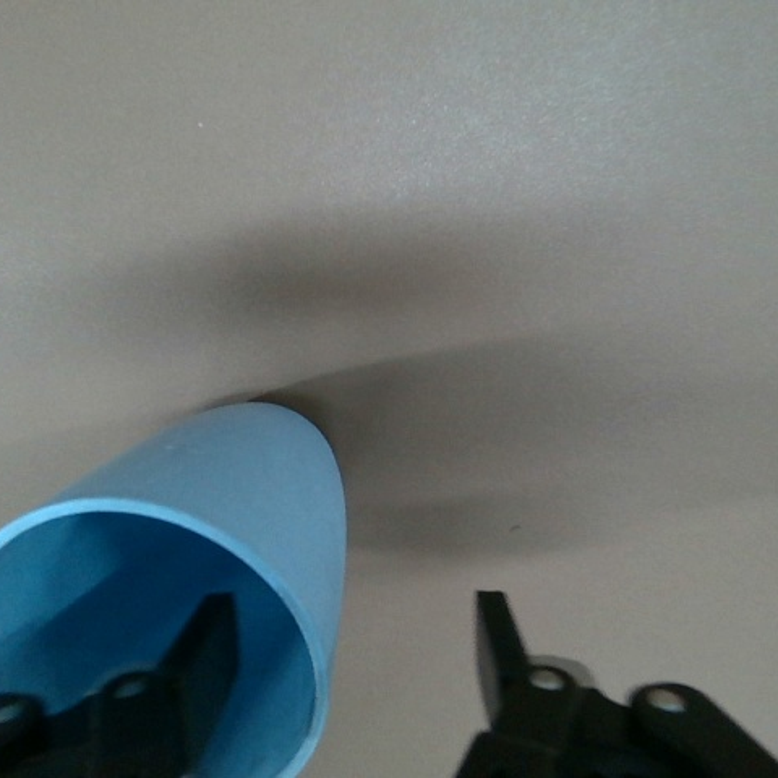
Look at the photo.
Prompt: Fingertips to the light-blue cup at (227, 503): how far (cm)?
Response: 5.2

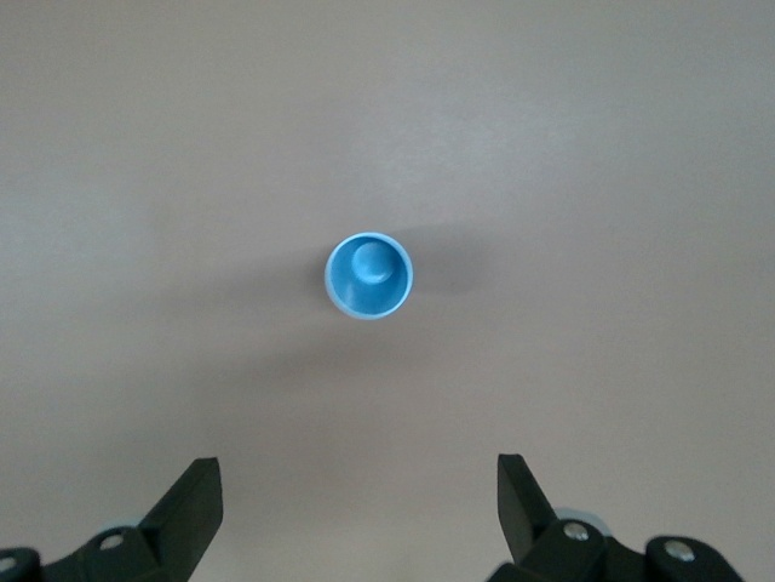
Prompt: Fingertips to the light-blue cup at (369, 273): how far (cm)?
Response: 37.1

